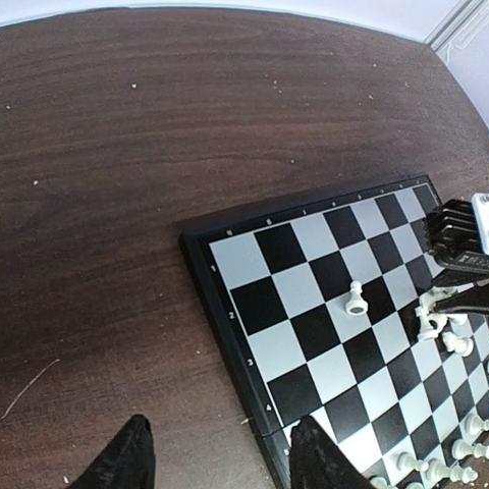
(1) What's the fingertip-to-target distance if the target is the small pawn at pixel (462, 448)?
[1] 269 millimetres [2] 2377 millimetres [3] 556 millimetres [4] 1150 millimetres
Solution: 1
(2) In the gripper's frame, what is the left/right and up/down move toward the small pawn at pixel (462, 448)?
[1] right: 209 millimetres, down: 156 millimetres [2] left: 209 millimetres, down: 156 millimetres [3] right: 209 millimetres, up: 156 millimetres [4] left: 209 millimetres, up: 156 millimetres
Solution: 1
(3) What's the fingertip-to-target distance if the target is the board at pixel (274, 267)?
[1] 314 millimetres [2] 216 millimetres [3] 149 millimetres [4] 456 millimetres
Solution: 3
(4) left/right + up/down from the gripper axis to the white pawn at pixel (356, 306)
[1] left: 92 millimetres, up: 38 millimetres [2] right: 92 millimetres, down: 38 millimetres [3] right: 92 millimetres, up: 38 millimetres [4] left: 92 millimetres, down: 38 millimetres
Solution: 2
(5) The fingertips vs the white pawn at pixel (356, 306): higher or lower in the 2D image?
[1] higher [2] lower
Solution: 2
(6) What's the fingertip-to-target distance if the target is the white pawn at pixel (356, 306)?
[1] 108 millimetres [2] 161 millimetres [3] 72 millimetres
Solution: 2
